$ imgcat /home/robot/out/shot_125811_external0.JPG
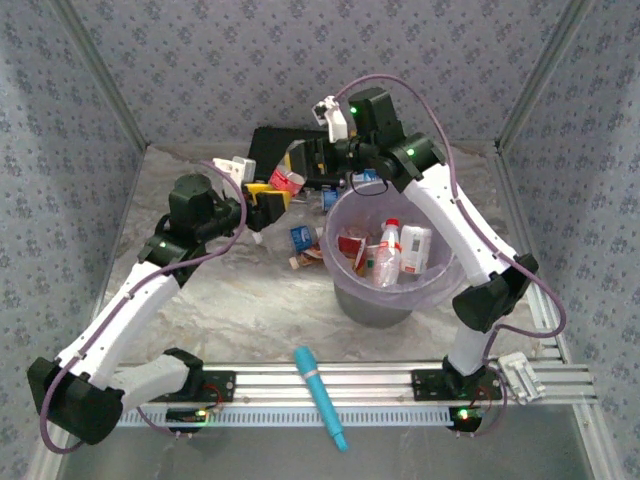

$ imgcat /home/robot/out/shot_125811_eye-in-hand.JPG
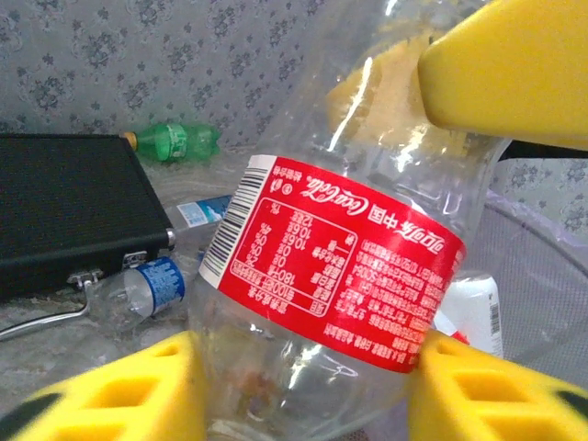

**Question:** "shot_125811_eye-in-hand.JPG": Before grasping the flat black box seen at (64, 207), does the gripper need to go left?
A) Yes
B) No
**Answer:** A

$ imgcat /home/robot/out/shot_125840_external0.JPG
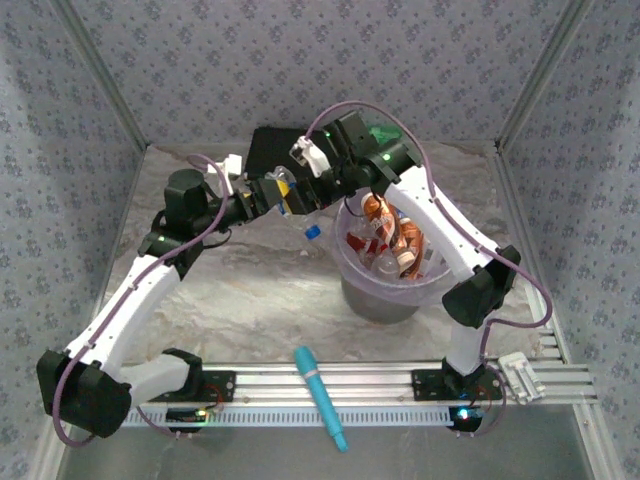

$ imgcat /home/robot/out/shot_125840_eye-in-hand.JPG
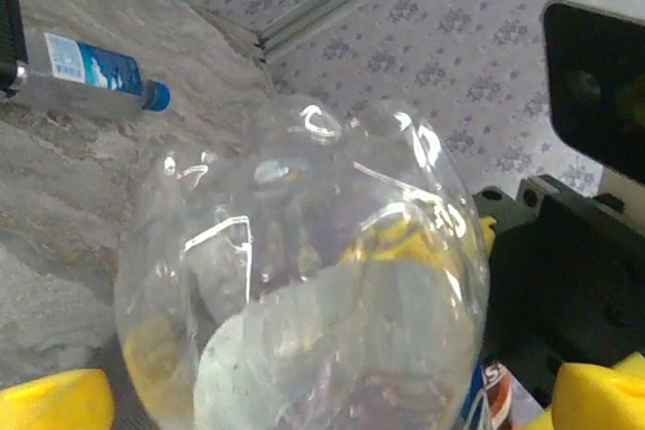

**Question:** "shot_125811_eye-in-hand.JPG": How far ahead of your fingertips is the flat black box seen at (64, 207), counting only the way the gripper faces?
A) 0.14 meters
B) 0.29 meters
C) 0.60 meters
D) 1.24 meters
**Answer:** B

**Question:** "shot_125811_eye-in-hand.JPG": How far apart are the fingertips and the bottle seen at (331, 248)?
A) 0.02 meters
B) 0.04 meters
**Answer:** B

